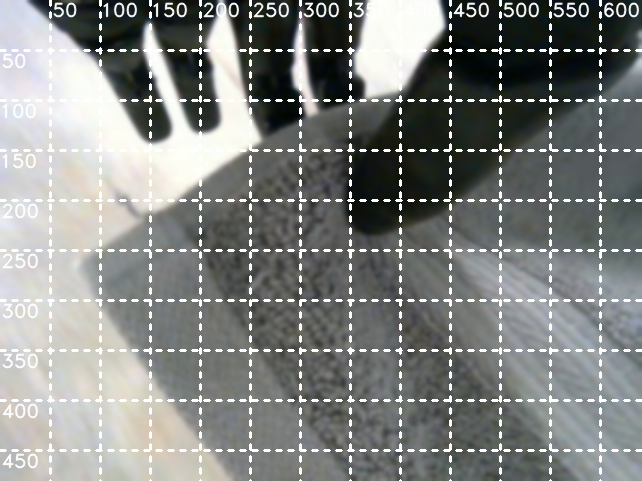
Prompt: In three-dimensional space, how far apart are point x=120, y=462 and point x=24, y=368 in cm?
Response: Approximately 16.9cm.

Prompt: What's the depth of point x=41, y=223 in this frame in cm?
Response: Approximately 53.9cm.

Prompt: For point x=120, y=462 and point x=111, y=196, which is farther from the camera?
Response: Point x=111, y=196.

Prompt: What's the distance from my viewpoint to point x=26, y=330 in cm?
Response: Approximately 49.9cm.

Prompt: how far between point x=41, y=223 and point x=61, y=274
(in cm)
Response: Approximately 7.9cm.

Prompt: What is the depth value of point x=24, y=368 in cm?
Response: Approximately 48.5cm.

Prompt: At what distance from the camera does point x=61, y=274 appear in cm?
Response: Approximately 52.5cm.

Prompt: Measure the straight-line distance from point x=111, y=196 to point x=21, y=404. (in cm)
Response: Approximately 28.4cm.

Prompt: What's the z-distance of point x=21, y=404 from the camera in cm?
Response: Approximately 47.2cm.

